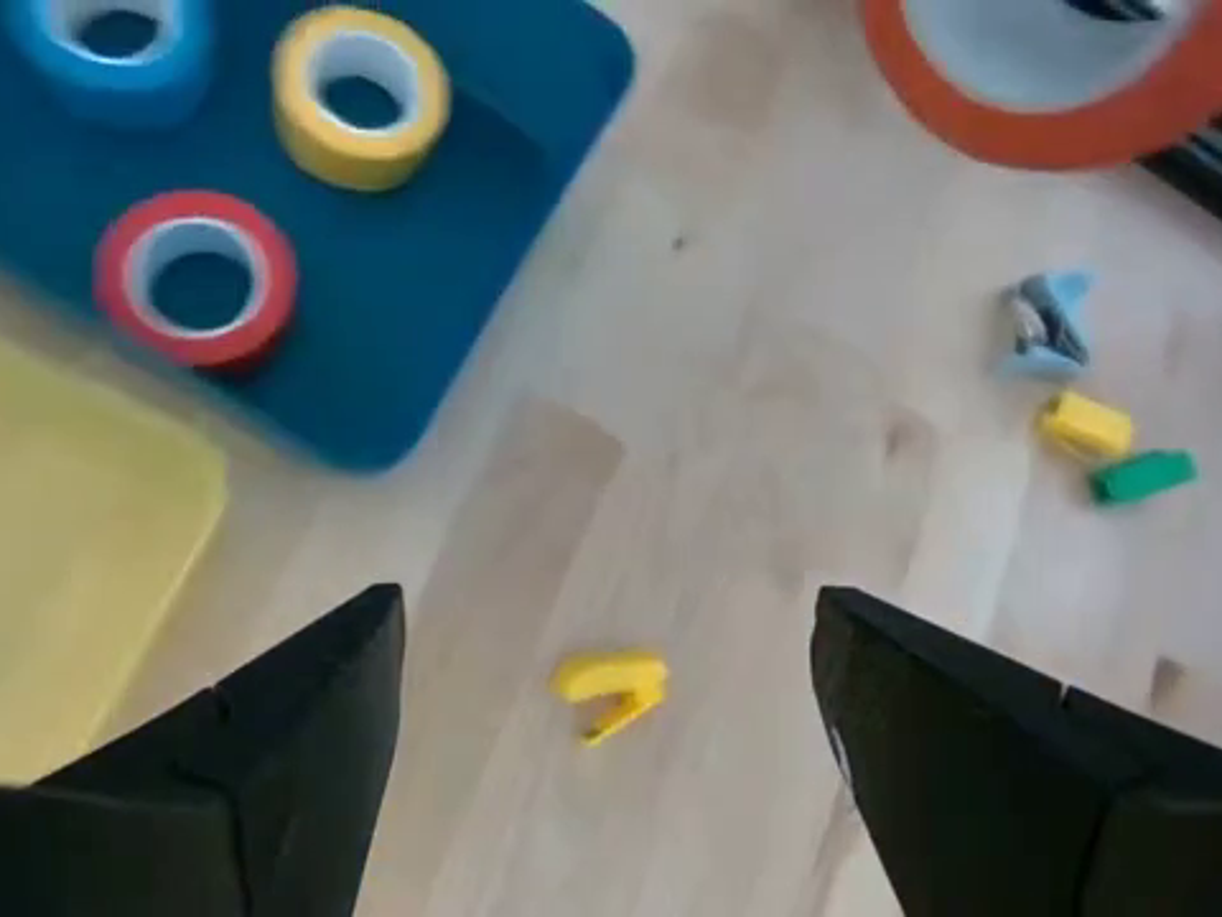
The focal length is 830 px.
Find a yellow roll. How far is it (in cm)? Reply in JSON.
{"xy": [342, 42], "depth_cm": 29.8}
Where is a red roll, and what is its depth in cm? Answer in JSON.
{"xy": [182, 225], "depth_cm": 28.1}
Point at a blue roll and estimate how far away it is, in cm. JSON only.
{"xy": [138, 90], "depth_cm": 28.1}
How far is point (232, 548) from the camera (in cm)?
28.7
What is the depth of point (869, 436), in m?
0.364
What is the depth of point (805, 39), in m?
0.397
